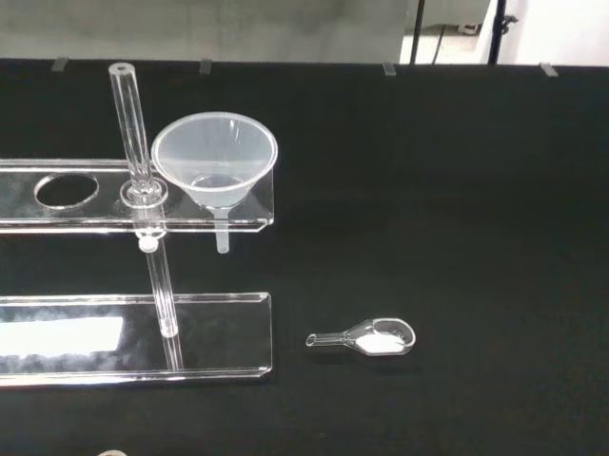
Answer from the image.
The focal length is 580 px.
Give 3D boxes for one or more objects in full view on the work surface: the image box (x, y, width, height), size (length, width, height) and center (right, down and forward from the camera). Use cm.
1. clear scoop: [305, 318, 111, 38]; [10.4, 3.0, 2.1]; [5.6, 11.0, 56.5] cm

